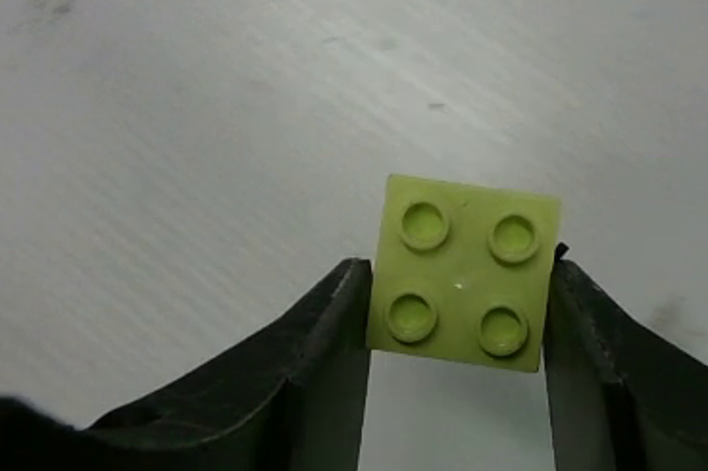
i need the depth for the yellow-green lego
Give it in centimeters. roughly 13.6 cm
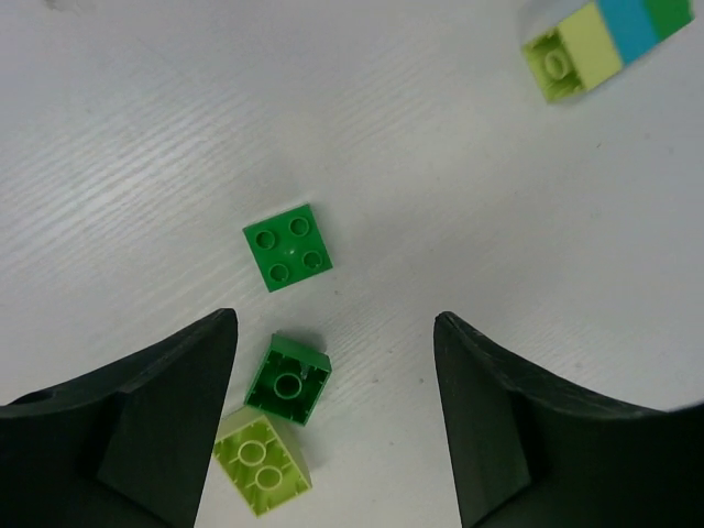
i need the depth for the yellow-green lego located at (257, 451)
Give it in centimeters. roughly 21.0 cm
